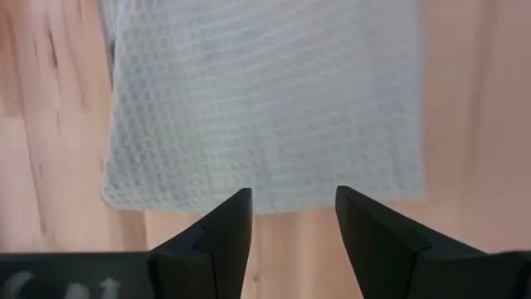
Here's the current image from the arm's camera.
### How far is it, along the gripper's heading, from the fingertips to the pale grey towel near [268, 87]? Reply in plain English.
Close to 71mm.

### Need the left-right offset of the pale grey towel wrt the fingertips. Reply in plain English.
My estimate is 10mm left.

### Would the jaws have to travel up or down in the wrist-cam image to be aimed directly at the pale grey towel? Reply in plain English.
Up.

